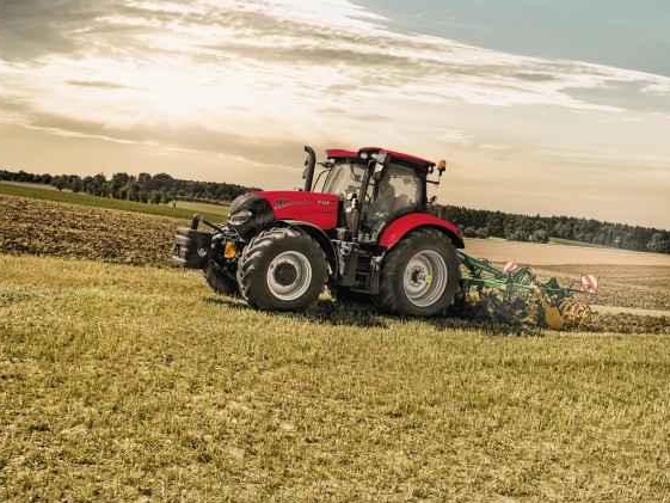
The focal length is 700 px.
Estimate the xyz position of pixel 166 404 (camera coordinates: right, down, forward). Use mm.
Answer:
(-1538, 1398, 6442)

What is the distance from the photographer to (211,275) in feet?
41.6

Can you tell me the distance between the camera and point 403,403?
23.4 ft

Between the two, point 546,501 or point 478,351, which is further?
point 478,351

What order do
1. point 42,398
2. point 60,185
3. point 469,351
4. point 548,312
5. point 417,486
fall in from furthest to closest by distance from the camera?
1. point 60,185
2. point 548,312
3. point 469,351
4. point 42,398
5. point 417,486

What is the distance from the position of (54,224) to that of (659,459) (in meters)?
22.3

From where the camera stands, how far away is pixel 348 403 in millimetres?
7021

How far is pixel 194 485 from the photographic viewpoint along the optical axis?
16.1 ft

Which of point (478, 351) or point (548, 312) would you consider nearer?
point (478, 351)

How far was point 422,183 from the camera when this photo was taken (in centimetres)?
1246

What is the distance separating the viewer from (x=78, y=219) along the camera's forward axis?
91.3 ft

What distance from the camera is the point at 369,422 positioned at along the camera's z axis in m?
6.51

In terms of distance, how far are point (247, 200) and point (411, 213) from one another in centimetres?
289

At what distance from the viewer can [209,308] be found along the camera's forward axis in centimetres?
1114

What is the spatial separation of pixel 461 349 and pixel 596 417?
2898mm

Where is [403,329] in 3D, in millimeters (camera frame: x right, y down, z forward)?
(1084, 1235, 11098)

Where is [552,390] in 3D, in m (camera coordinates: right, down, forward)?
(2.63, 1.68, 8.39)

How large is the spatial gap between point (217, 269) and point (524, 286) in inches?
238

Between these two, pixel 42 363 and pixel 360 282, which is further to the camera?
pixel 360 282

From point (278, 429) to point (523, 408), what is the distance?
2.88 meters

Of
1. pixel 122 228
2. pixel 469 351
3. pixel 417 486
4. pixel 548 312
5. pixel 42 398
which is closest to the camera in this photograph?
pixel 417 486

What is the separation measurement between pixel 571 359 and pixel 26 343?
748 cm

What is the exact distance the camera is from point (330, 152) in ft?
40.9
